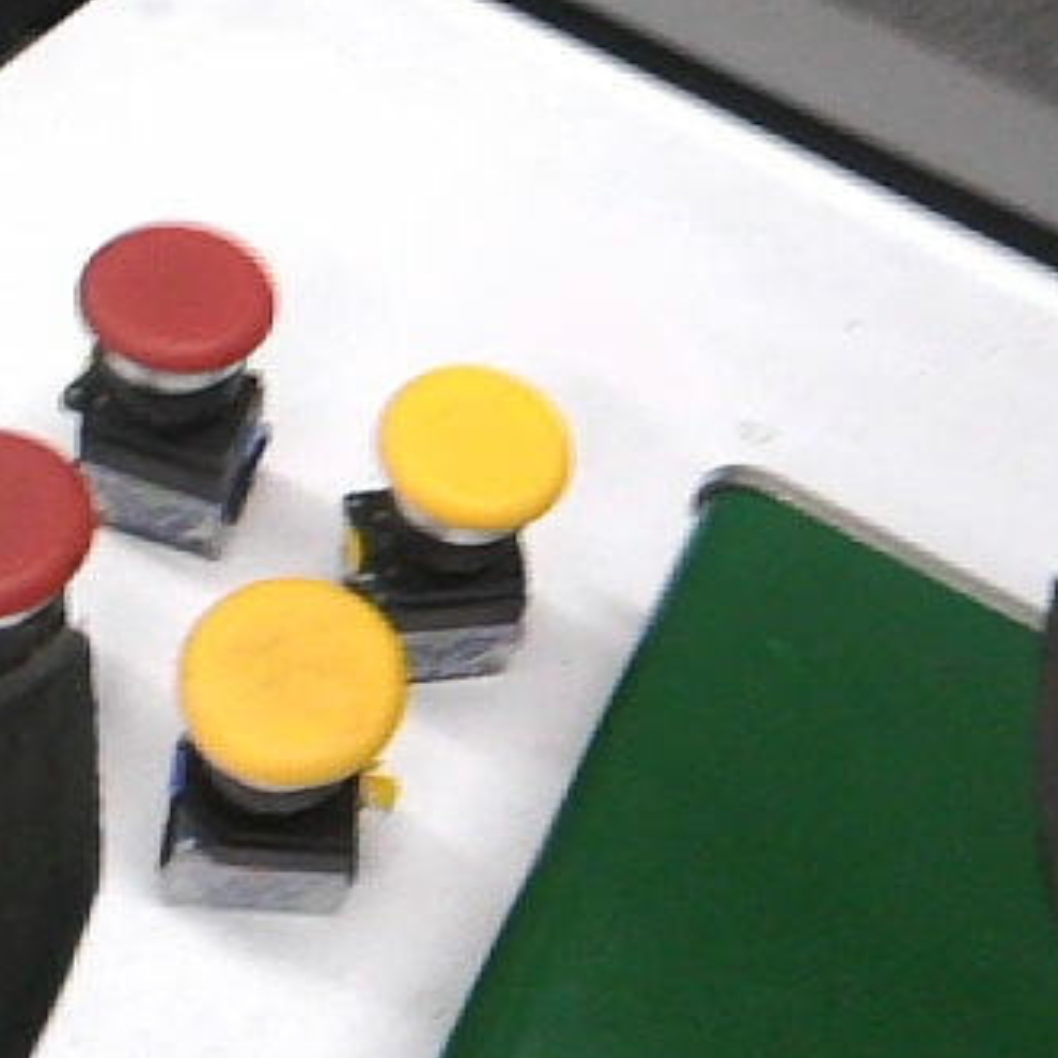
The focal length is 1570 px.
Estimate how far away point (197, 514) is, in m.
0.340
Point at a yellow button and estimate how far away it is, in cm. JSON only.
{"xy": [293, 674], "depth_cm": 26.0}
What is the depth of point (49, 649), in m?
0.100
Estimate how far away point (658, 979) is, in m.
0.250
